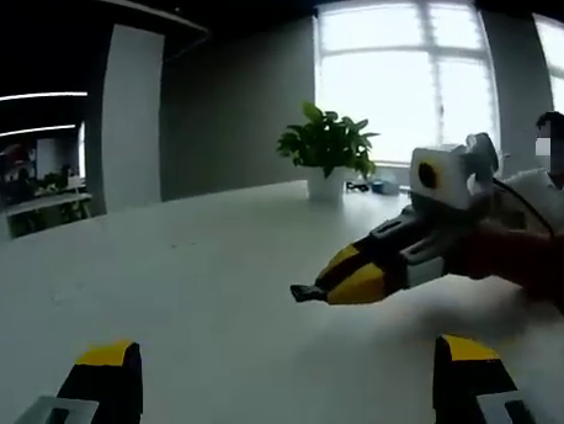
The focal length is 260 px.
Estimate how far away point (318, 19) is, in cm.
220.5
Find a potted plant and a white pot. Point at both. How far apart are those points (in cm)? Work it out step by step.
Potted plant: pixel (331, 144), depth ~ 85.6 cm
White pot: pixel (323, 190), depth ~ 94.4 cm
Gap in the image plane ~ 15.0 cm
Depth gap = 94.4 - 85.6 = 8.8 cm
Distance = sqrt(gap in the image plane**2 + depth gap**2) = sqrt(15.0**2 + 8.8**2) = 17.4 cm
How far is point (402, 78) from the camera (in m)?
1.972
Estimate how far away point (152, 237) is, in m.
0.504
